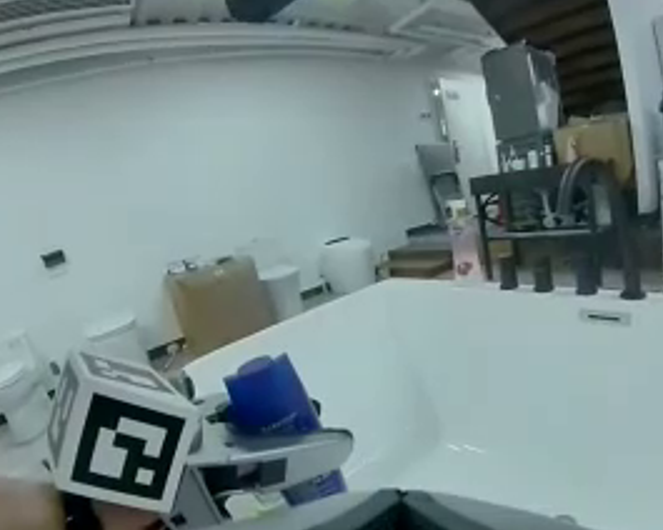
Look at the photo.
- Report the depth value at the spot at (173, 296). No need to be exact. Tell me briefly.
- About 3.0 metres from the camera.
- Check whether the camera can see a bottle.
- Yes
